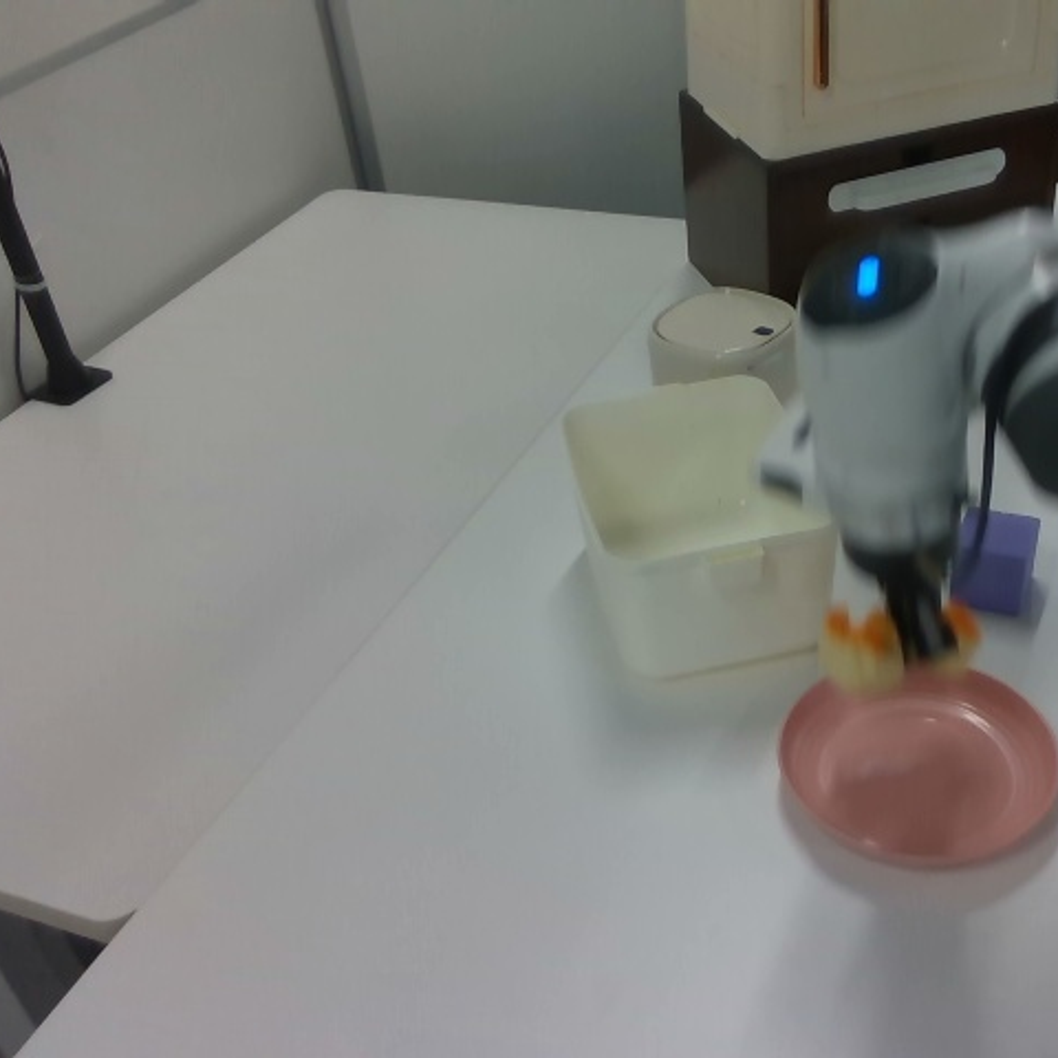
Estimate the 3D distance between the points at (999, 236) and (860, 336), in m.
0.102
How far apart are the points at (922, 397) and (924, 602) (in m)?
0.194
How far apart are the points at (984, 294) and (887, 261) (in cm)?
5.9
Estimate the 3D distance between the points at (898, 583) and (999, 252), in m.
0.222
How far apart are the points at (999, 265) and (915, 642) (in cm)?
26.6
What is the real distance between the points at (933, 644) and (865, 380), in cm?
23.1
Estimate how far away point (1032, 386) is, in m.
0.660
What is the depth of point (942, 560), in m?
0.811
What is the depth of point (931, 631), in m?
0.836
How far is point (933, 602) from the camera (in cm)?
83.2
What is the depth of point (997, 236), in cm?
68.9
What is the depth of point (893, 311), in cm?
64.6
